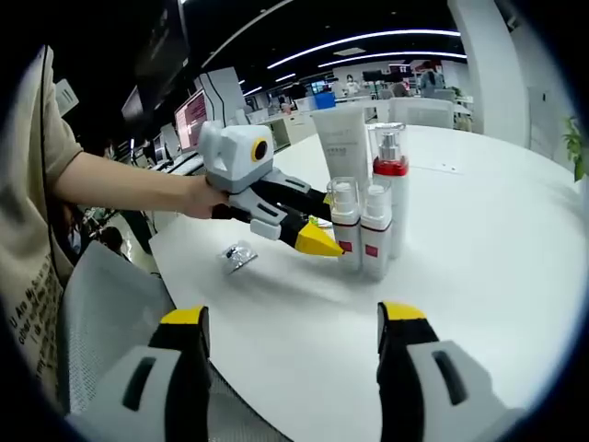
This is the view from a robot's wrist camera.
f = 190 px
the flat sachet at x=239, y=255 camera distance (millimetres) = 327
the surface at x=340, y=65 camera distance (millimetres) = 4051
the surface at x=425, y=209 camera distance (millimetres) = 286
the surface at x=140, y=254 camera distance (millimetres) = 1947
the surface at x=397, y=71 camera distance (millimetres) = 3036
